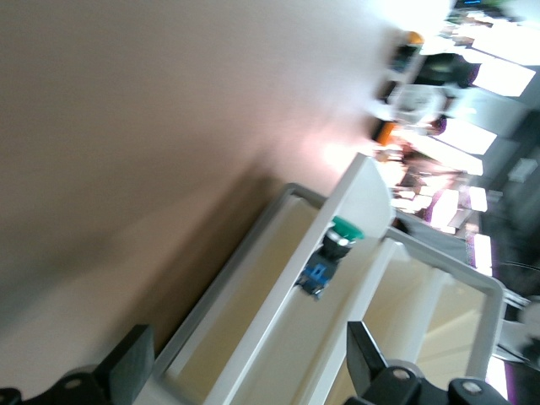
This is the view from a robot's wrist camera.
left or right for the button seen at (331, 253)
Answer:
right
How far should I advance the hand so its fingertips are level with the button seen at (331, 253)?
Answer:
163 mm
